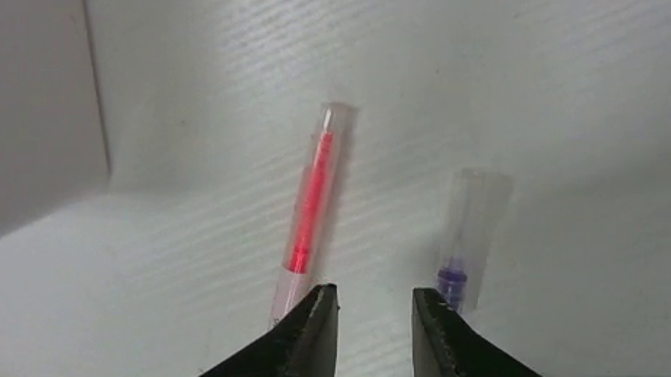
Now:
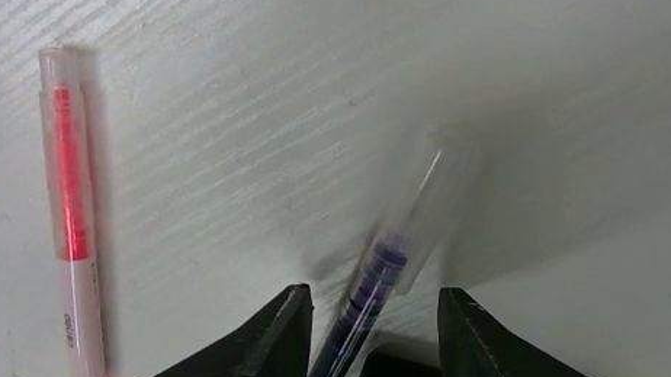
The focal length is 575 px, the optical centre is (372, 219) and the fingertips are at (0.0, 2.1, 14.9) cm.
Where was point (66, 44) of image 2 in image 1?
[339, 101]
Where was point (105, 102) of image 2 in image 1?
[353, 149]
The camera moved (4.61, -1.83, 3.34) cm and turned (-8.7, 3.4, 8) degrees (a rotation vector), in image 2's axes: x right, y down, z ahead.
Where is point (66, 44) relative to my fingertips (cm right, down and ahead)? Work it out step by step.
Same point in image 1: (339, 101)
Lens distortion: small
Corrected for the turn = (339, 101) rotated by (8.7, -3.4, -8) degrees = (279, 14)
Disparity in x = 279 - 66 = 213 px
Pixels from centre = 279 - 372 = -93 px
Depth = (focal length · move right - pixels from centre · move ahead) / disparity = (575 · 4.61 - (-93) · 3.34) / 213 = (2650.75 - (-310.62)) / 213 = 2961.37 / 213 = 13.9 cm
Right of the camera = (x - centre x) · depth / focal length = (66 - 372) · 13.9 / 575 = -7.4 cm
Down from the camera = (y - centre y) · depth / focal length = (44 - 219) · 13.9 / 575 = -4.2 cm
Offset = (right, down, depth) - fingertips = (-7.4, -4.2, 13.9) - (0.0, 2.1, 14.9) = (-7.4, -6.3, -1.0) cm
Between the fingers? no
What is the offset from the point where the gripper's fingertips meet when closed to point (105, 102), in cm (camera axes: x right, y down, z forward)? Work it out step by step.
Same point in image 1: (353, 149)
Lens distortion: small
Corrected for the turn = (353, 149) rotated by (8.7, -3.4, -8) degrees = (302, 64)
Disparity in x = 302 - 105 = 197 px
Pixels from centre = 302 - 372 = -70 px
Depth = (focal length · move right - pixels from centre · move ahead) / disparity = (575 · 4.61 - (-70) · 3.34) / 197 = (2650.75 - (-233.8)) / 197 = 2884.55 / 197 = 14.6 cm
Right of the camera = (x - centre x) · depth / focal length = (105 - 372) · 14.6 / 575 = -6.8 cm
Down from the camera = (y - centre y) · depth / focal length = (102 - 219) · 14.6 / 575 = -3.0 cm
Offset = (right, down, depth) - fingertips = (-6.8, -3.0, 14.6) - (0.0, 2.1, 14.9) = (-6.8, -5.1, -0.3) cm
Between the fingers? no
